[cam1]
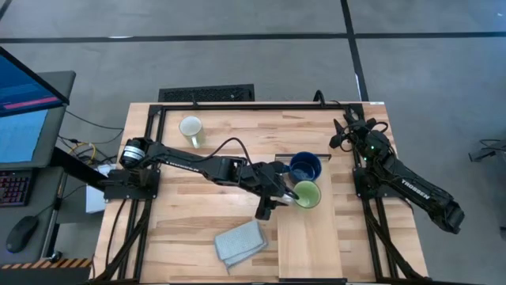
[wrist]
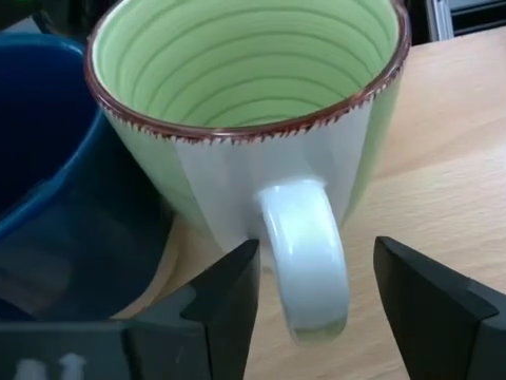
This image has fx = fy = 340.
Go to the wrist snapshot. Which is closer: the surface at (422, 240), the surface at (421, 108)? The surface at (422, 240)
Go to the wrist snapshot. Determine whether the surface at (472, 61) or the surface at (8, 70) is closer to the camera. The surface at (8, 70)
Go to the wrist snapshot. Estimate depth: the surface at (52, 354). 1.5 in
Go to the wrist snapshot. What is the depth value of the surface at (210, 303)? 2.6 in
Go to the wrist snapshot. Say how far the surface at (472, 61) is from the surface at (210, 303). 10.9 in
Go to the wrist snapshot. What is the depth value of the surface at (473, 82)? 9.1 in
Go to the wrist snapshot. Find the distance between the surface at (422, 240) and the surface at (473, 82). 5.4 in
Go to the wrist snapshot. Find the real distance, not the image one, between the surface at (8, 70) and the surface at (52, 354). 6.6 in
